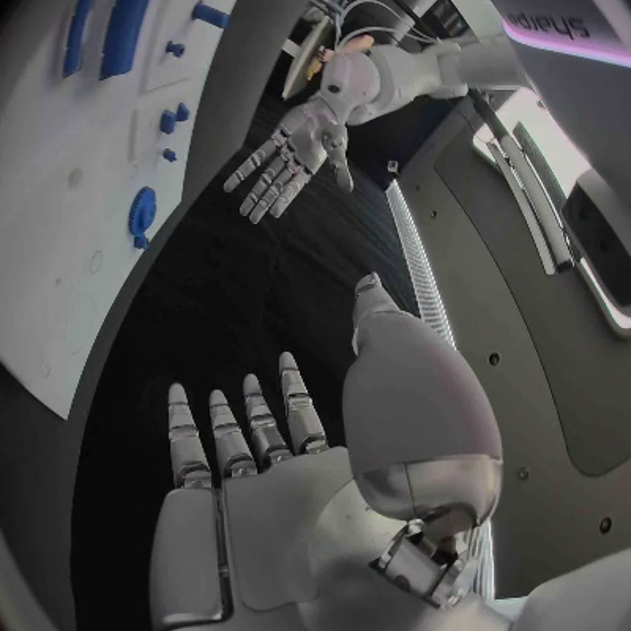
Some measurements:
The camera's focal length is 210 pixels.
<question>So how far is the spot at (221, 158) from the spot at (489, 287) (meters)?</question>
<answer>Close to 1.709 meters.</answer>
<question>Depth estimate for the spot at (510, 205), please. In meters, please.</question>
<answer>The camera is 1.171 meters from the spot at (510, 205).</answer>
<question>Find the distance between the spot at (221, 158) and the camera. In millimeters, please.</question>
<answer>565 millimeters, roughly.</answer>
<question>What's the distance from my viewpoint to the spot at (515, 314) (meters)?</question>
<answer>It's roughly 1.000 meters from the lens.</answer>
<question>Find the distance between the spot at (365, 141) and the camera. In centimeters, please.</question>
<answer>Maybe 206.9 centimeters.</answer>
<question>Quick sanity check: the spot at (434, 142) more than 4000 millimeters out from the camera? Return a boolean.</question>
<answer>False</answer>
